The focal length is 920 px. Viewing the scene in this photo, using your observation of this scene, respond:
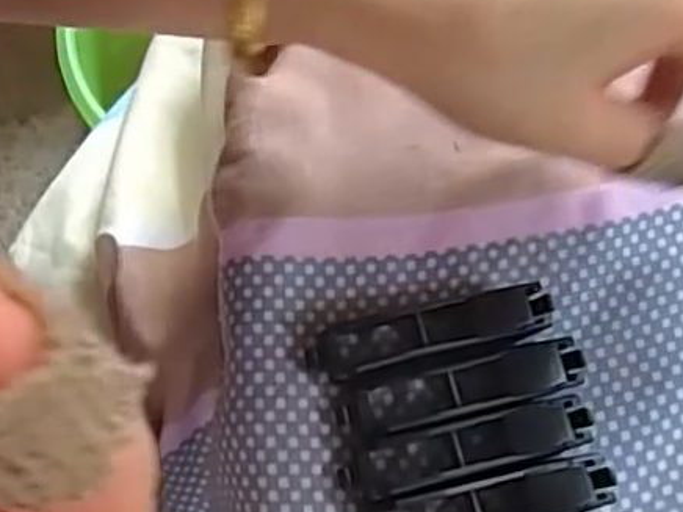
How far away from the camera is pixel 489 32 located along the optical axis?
0.24 meters

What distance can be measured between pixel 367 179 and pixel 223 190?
0.160 ft

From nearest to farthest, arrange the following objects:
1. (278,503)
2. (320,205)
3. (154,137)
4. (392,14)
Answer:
1. (392,14)
2. (278,503)
3. (320,205)
4. (154,137)

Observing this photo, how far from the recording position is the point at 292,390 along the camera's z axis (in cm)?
28.6

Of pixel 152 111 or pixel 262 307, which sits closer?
pixel 262 307

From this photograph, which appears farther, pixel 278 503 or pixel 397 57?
pixel 278 503

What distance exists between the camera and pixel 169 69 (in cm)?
42.2

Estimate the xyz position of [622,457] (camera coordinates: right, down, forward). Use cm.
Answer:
(8.6, 6.3, 29.9)

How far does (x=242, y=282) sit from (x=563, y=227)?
0.11 m

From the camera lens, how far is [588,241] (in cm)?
31.9

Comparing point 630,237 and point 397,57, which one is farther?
point 630,237

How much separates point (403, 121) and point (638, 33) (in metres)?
0.10

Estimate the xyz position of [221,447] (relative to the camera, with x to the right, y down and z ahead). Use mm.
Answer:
(-38, 61, 291)

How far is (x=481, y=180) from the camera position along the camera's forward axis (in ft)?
1.05

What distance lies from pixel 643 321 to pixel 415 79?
0.12m

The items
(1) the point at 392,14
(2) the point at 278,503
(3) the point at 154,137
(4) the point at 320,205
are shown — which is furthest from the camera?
(3) the point at 154,137

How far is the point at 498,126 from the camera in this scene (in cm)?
25.7

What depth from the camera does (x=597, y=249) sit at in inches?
12.55

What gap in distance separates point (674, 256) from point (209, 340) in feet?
0.53

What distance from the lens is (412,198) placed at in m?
0.31

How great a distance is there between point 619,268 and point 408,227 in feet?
0.23

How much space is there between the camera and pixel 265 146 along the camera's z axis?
0.31 meters

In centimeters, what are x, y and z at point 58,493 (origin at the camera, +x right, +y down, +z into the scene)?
(-2.5, 2.1, 7.8)
